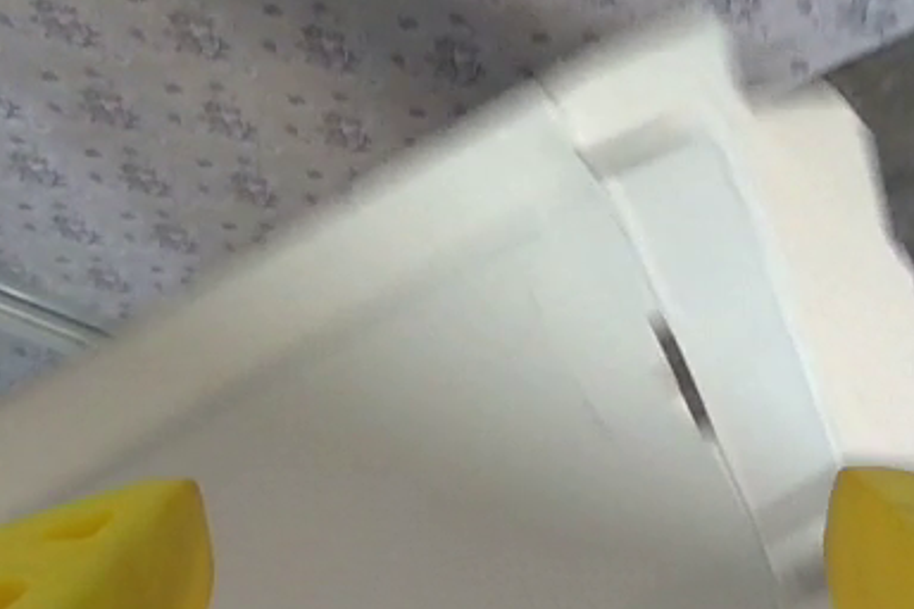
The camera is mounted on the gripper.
Am I to the right of the white sheet near (458, 476), meaning I should slide left? Answer yes or no.
yes
